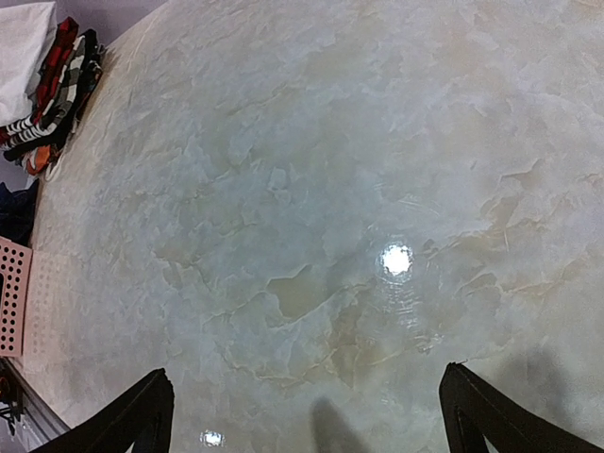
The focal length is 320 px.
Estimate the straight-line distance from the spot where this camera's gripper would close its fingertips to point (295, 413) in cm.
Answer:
9.0

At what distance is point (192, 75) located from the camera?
0.315 m

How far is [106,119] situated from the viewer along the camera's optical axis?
404mm

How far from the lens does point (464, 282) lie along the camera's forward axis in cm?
14.7

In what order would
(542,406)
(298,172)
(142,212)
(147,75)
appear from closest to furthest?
(542,406), (298,172), (142,212), (147,75)

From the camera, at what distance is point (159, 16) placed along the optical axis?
1.507ft

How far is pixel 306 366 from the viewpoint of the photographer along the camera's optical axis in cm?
17.0

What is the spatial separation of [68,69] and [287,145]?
1.639ft

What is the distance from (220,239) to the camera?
0.740 ft

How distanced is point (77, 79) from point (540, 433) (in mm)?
662

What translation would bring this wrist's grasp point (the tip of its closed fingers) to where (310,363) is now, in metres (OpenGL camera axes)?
(0.003, -0.025, -0.077)

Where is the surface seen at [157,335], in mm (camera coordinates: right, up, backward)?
(-117, -88, -229)

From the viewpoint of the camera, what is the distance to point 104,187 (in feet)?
1.110

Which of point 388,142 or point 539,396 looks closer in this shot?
point 539,396

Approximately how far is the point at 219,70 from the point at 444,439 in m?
0.351

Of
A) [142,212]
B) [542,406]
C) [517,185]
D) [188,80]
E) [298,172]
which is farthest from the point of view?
[188,80]

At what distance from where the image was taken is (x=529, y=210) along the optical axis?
140 mm

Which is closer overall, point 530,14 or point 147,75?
point 530,14

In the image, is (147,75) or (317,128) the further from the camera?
(147,75)

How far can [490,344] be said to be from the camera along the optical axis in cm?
13.1

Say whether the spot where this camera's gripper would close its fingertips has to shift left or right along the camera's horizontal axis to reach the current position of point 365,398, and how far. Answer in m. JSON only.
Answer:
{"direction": "right", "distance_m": 0.031}

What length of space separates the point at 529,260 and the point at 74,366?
0.429 metres

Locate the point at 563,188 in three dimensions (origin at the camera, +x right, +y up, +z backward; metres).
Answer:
(0.139, 0.020, -0.133)

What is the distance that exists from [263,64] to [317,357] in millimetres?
242

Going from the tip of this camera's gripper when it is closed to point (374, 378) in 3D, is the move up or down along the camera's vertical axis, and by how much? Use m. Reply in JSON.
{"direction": "down", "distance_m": 0.027}

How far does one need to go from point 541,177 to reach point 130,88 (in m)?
0.490

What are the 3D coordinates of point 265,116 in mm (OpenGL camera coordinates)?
(-30, 85, -241)
